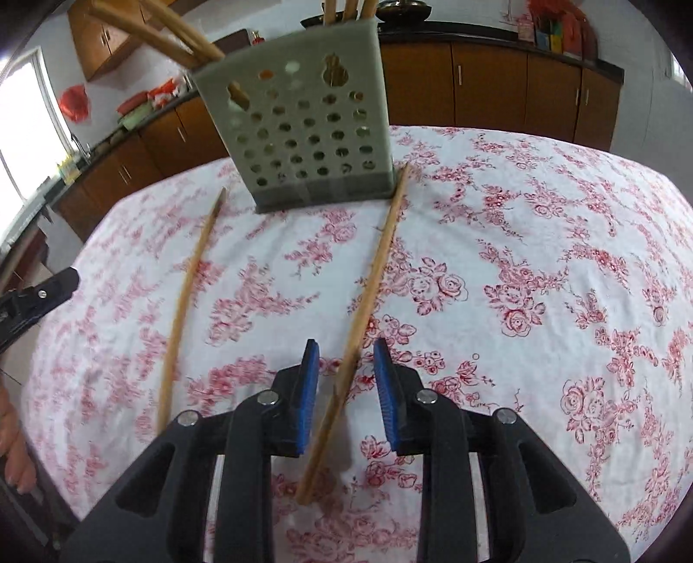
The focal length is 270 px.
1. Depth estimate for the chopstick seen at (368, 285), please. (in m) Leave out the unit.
0.151
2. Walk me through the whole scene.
A gripper with two blue-tipped fingers is over a round-edged table in a kitchen, with one wooden stick between the fingers and another lying off to the left. A perforated grey-green holder with more sticks in it stands at the back of the table. Behind it are brown cabinets under a dark countertop, and a bright window is on the left.
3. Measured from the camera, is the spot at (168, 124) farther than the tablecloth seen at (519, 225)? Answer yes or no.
yes
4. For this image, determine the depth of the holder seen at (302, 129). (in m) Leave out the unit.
0.159
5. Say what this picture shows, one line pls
A robot-style gripper is positioned around a wooden stick on a cloth-covered kitchen table, near a container holding more sticks.
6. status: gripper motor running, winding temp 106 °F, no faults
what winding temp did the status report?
106 °F
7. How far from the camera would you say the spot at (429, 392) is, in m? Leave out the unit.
0.080
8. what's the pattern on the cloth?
red floral print on white
